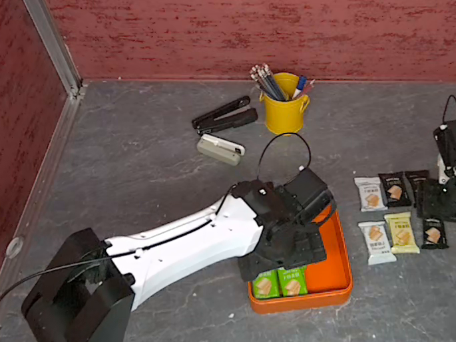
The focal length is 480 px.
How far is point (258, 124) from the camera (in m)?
1.144
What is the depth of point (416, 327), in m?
0.856
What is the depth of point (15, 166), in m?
1.022
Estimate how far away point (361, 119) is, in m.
1.169
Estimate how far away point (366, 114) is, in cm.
118.0
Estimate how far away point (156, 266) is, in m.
0.480
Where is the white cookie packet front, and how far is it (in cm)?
(375, 239), 94.7 cm
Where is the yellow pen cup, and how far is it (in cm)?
(284, 115), 109.9 cm
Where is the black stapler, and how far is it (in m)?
(239, 111), 1.142 m
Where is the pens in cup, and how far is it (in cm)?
(261, 73), 101.3 cm
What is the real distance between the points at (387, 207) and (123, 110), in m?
0.673
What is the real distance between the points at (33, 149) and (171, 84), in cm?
35.3
